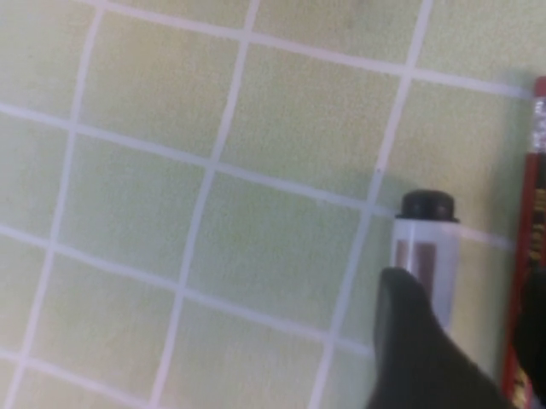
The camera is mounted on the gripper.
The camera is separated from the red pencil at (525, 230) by 13.8 cm.
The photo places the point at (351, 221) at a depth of 15.4 cm.
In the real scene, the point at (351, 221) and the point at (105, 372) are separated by 9.7 cm, point to point.
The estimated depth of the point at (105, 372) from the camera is 17.4 cm.
